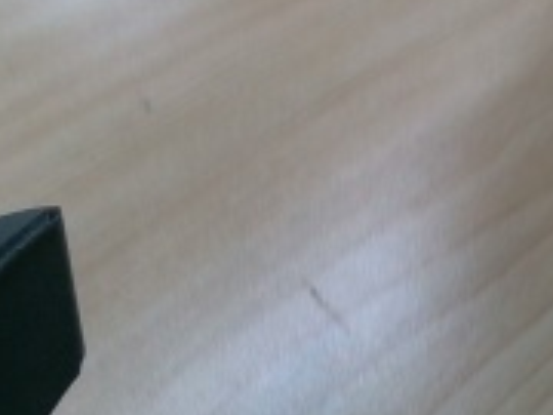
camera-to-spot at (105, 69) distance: 19.4 cm
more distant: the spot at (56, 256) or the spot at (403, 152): the spot at (403, 152)
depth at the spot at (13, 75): 19.5 cm
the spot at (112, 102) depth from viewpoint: 18.8 cm
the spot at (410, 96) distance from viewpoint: 18.4 cm
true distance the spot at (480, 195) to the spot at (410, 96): 3.6 cm
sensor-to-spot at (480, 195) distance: 16.6 cm
